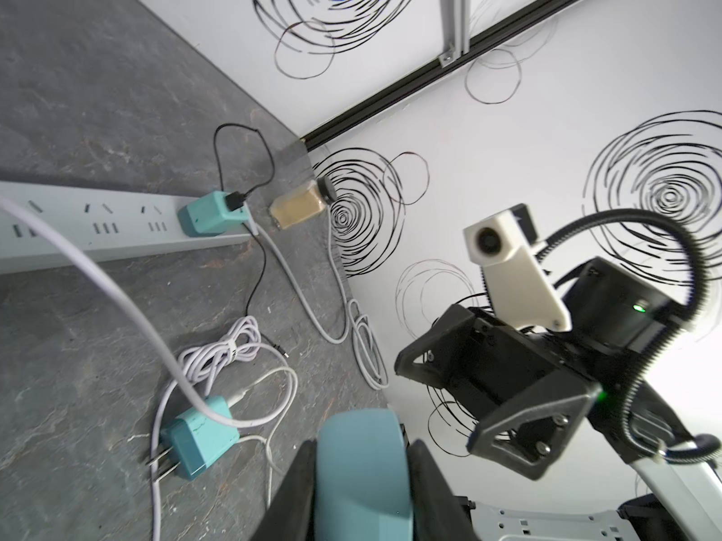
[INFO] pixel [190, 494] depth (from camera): 24cm.
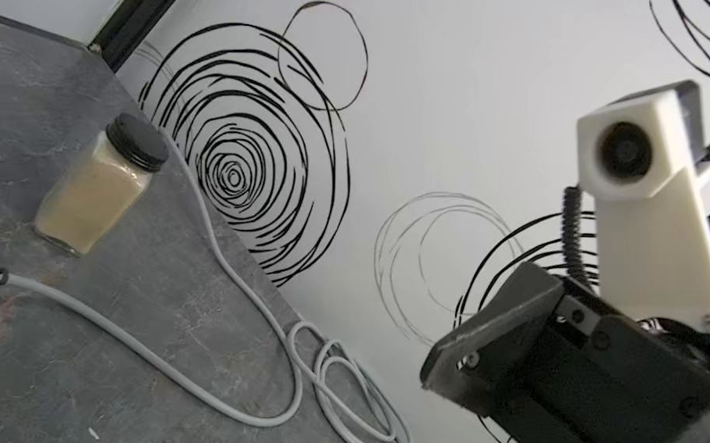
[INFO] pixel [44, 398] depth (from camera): 34cm.
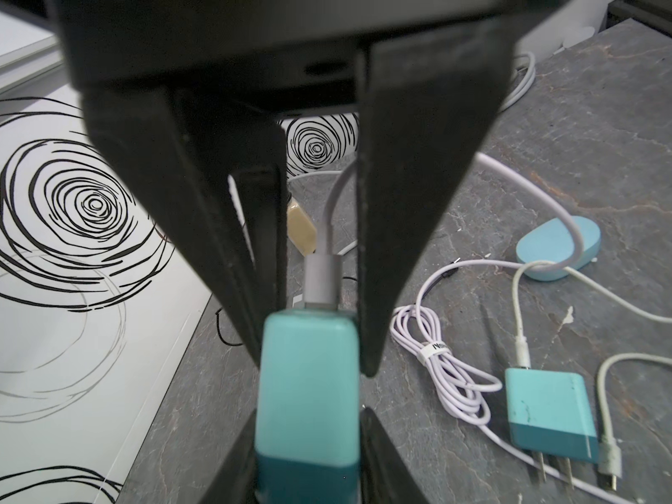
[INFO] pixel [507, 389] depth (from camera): 20cm.
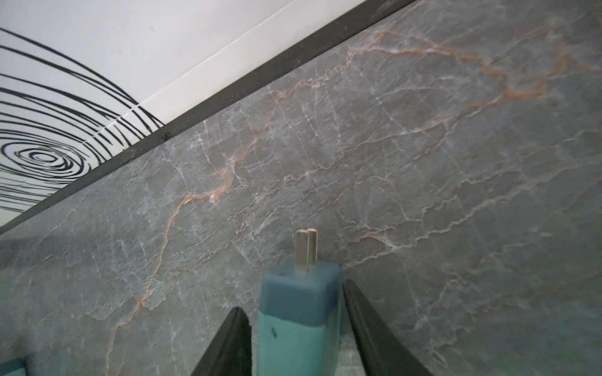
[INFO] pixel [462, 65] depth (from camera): 11cm.
